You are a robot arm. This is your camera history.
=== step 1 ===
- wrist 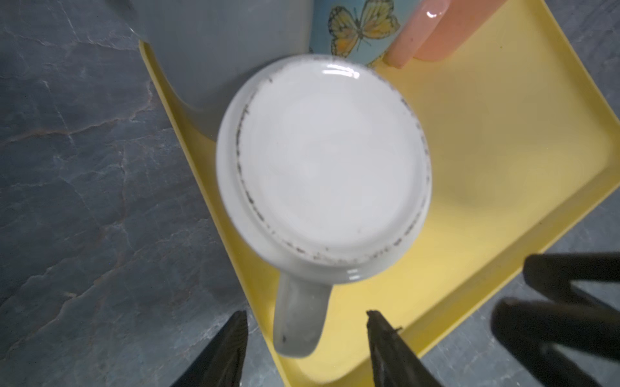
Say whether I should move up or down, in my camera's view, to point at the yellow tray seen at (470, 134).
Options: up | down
up
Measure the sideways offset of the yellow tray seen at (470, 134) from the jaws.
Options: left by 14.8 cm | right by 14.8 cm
right by 14.8 cm
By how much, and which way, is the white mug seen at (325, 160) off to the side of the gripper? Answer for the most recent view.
Right by 0.7 cm
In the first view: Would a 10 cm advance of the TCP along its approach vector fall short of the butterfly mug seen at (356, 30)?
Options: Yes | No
No
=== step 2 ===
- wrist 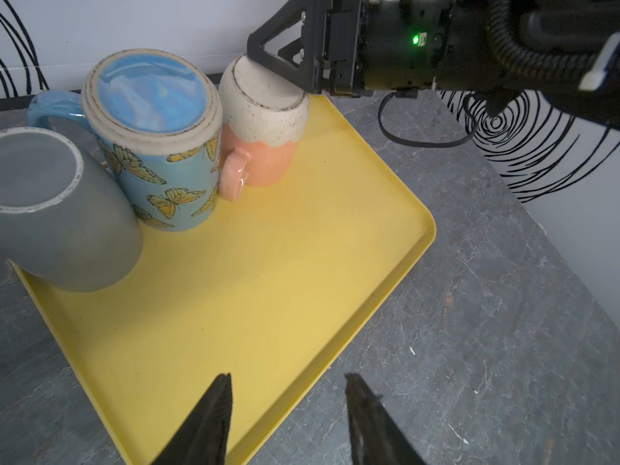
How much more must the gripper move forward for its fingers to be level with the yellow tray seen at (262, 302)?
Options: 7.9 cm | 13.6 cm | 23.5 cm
13.6 cm
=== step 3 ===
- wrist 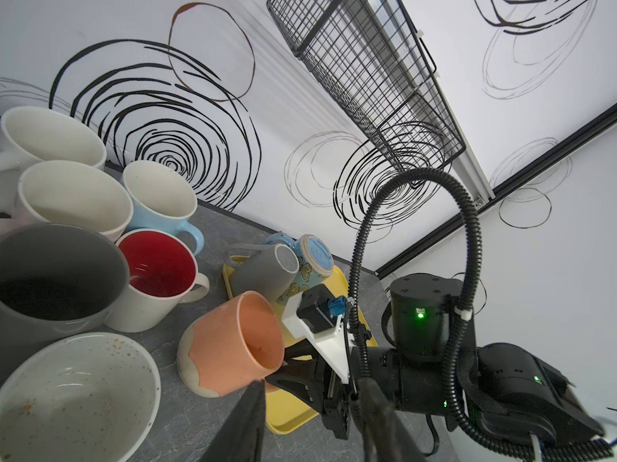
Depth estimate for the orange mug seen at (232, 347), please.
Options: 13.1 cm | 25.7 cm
25.7 cm
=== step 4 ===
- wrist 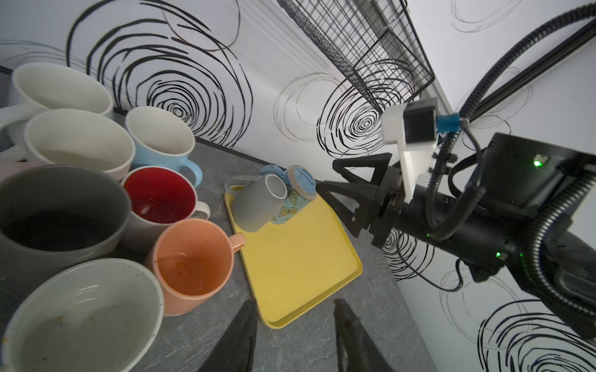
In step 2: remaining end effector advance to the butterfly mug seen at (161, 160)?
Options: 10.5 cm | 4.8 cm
10.5 cm
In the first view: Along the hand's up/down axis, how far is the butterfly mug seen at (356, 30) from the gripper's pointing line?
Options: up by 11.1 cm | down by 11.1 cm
up by 11.1 cm
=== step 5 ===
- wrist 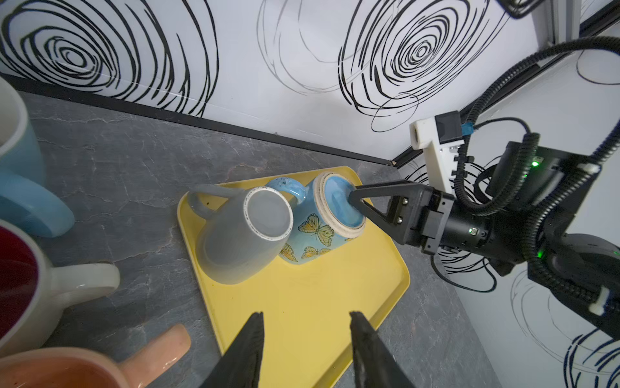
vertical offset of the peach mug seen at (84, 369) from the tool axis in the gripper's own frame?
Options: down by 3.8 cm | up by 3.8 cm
down by 3.8 cm
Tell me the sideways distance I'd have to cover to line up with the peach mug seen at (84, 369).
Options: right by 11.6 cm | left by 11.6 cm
left by 11.6 cm
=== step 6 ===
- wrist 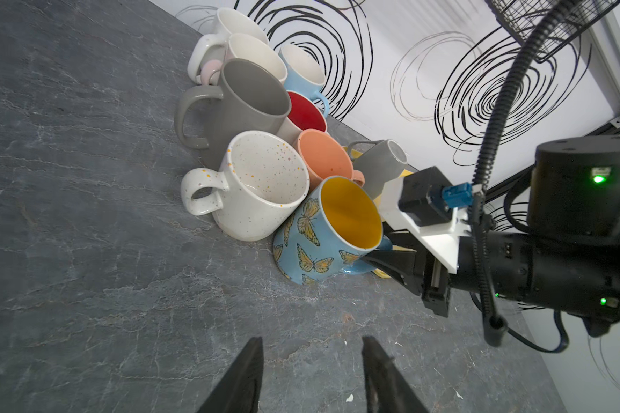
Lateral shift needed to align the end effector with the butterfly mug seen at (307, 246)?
Left by 0.3 cm
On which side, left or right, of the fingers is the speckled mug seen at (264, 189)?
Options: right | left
left
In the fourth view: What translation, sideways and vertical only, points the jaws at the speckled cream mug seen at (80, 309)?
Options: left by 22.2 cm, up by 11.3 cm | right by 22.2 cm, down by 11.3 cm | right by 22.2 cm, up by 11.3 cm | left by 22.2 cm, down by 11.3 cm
left by 22.2 cm, down by 11.3 cm
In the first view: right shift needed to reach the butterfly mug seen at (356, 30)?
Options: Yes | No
Yes
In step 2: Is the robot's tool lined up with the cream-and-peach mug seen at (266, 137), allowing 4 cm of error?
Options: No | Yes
No
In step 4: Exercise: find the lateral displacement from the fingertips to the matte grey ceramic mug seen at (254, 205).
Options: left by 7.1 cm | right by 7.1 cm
left by 7.1 cm
